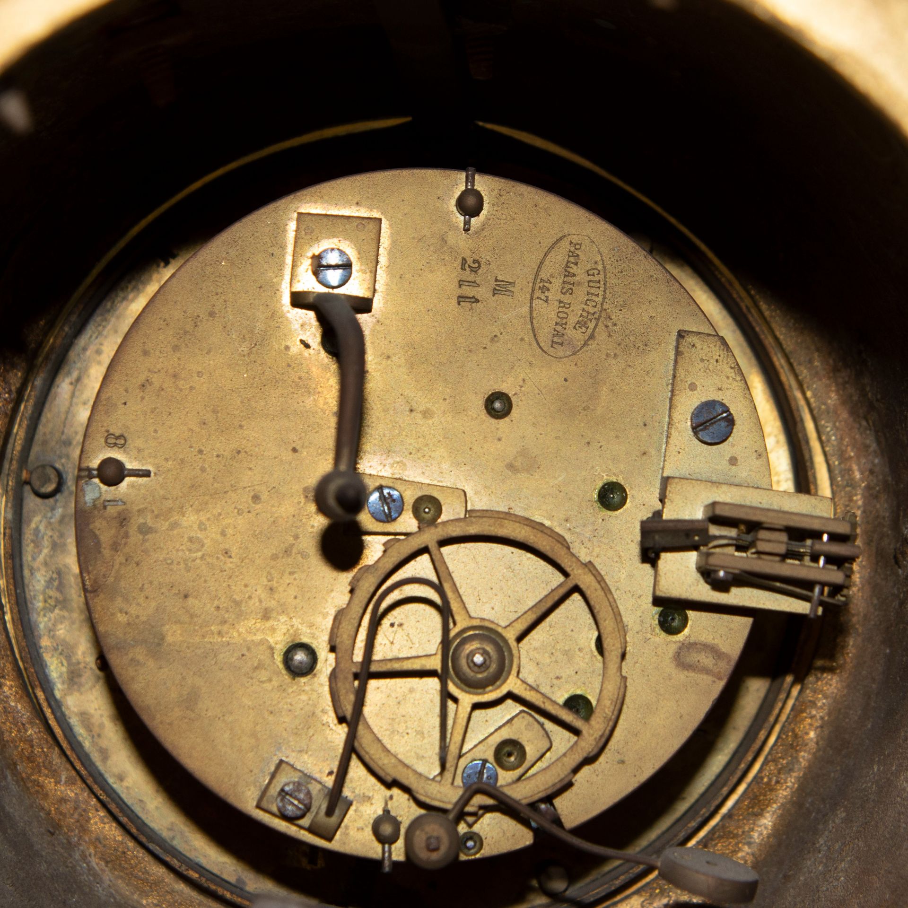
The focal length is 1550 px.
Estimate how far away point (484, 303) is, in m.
0.190
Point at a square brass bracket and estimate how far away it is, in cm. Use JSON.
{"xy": [316, 808], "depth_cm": 18.1}
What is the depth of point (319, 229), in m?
0.188
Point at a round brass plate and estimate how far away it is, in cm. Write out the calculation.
Pixel: (428, 426)
Endpoints: (106, 644), (694, 306)
Apparent span = √((694 − 106)² + (644 − 306)²) = 678 px
Actual span ≈ 8.2 cm
Distance = focal length × actual span / apparent span = 1550 × 8.2 / 678 = 18.7 cm
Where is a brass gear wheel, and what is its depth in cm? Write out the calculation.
Pixel: (483, 656)
Endpoints: (333, 694), (619, 620)
Apparent span = √((619 − 333)² + (694 − 620)²) = 295 px
Actual span ≈ 3.4 cm
Distance = focal length × actual span / apparent span = 1550 × 3.4 / 295 = 17.9 cm
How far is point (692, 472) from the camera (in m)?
0.188
